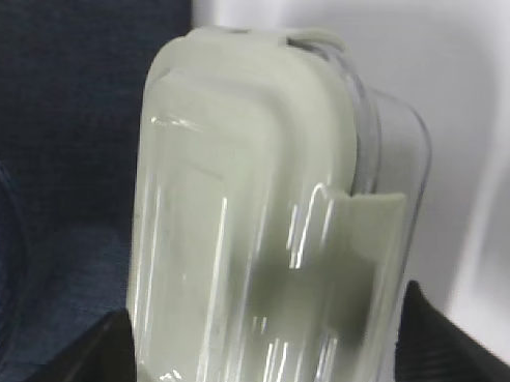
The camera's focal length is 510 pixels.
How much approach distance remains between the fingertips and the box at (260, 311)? 0.3 in.
